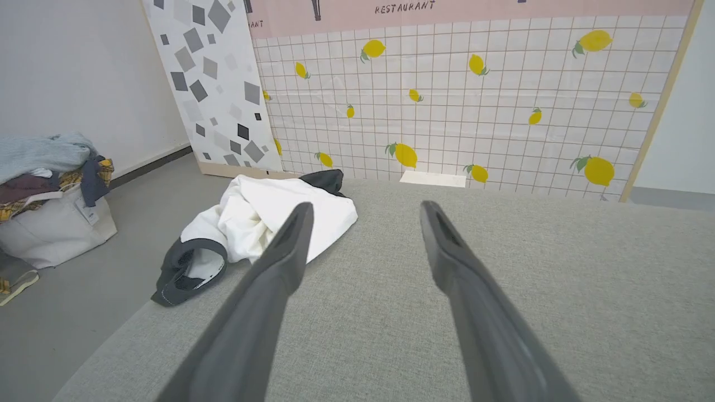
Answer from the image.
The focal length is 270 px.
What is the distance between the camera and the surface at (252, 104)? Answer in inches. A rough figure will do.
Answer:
46
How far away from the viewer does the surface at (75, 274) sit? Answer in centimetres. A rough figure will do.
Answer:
91
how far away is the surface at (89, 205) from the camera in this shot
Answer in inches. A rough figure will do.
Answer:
38
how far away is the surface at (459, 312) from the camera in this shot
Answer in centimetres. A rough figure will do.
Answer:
8
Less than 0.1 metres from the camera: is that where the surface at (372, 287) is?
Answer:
no
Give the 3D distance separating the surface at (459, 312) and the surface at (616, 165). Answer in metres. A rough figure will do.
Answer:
1.03
